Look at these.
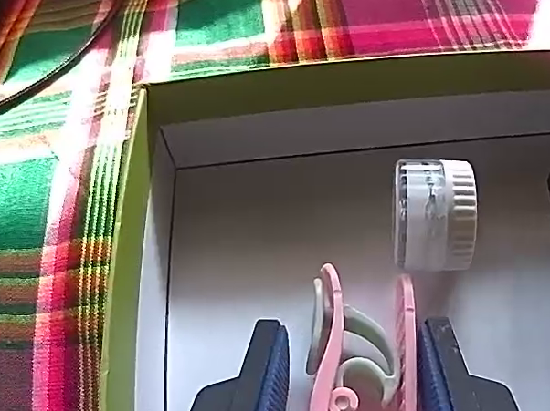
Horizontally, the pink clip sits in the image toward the right.
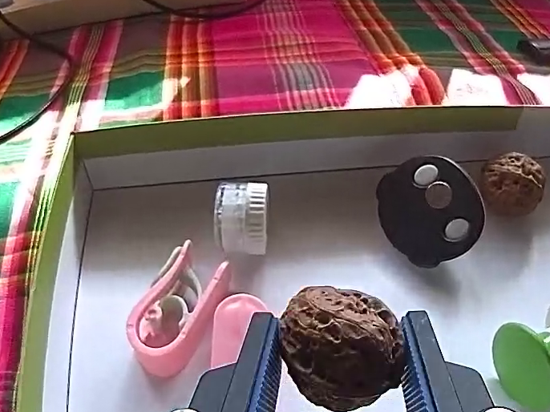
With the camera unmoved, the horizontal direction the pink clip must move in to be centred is right.
